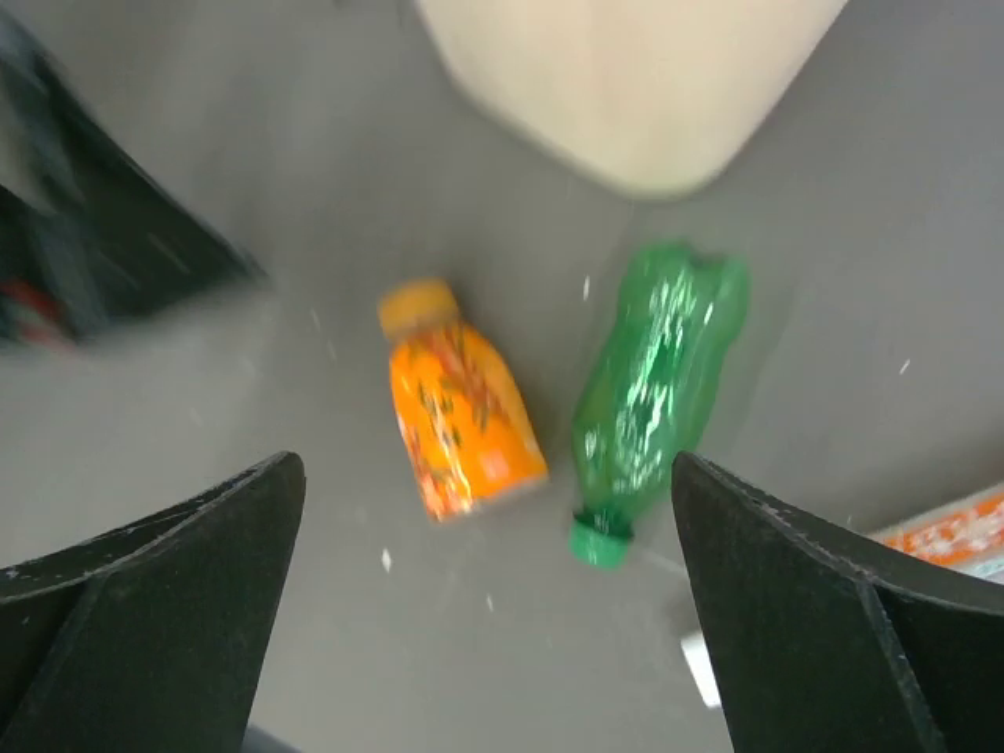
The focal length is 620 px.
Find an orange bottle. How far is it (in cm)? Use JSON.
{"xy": [463, 411], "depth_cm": 27.9}
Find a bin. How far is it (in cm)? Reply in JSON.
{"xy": [628, 79], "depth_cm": 21.8}
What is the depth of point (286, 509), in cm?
13.5
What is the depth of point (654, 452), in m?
0.279
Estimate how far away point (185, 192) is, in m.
0.372
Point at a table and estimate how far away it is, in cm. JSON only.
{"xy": [879, 236], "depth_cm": 32.0}
